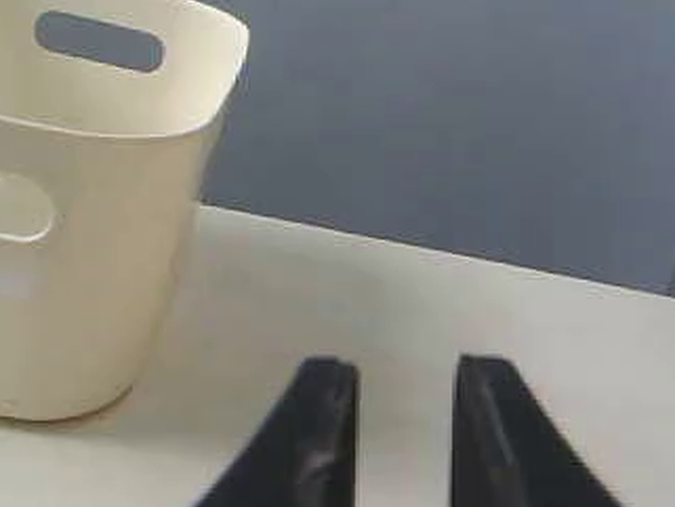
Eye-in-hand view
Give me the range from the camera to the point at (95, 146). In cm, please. 40.1
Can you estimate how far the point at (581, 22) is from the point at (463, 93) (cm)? 13.1
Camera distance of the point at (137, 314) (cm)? 46.6
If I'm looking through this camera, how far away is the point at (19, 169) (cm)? 40.3
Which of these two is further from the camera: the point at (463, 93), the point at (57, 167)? point at (463, 93)
